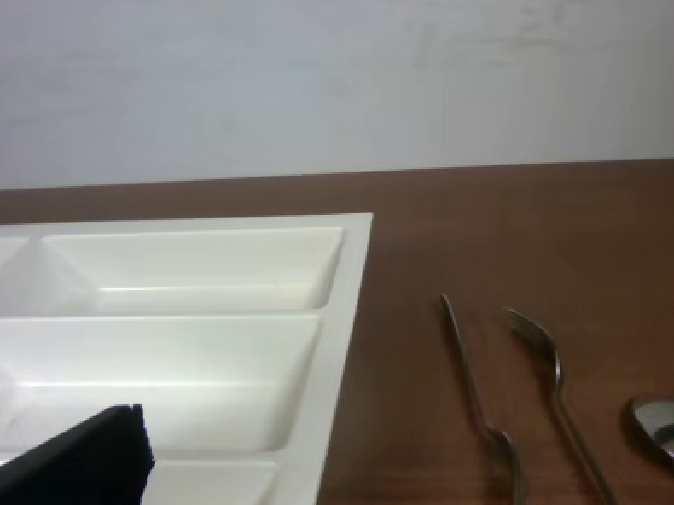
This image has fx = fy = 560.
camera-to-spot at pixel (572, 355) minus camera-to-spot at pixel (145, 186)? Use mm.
-315 mm
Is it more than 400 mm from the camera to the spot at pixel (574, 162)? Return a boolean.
true
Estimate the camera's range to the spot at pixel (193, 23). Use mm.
573 mm
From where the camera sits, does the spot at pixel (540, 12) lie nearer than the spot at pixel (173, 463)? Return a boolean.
false
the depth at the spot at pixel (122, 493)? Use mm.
94 mm
